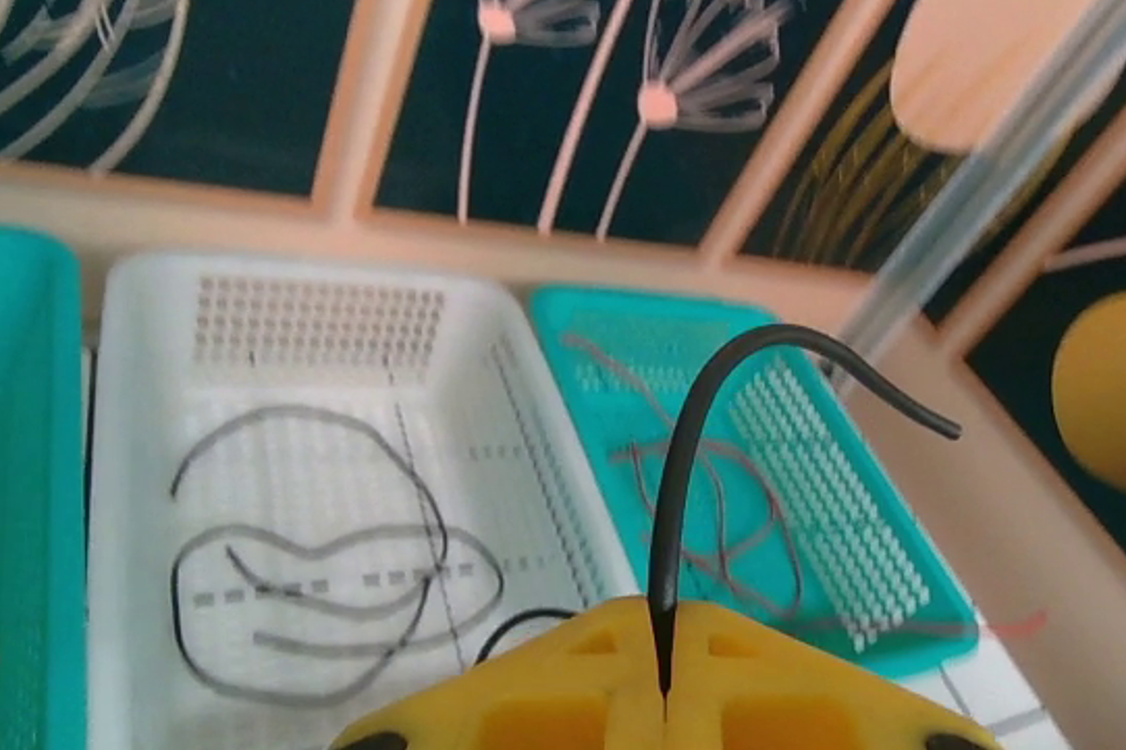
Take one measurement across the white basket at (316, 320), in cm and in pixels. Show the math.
Real span ≈ 26.8 cm
Edge pixels: (91, 544), (625, 559)
Span in pixels = √((625 − 91)² + (559 − 544)²) = 534 px
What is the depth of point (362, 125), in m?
0.564
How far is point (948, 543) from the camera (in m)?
0.867
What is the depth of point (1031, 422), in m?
0.803
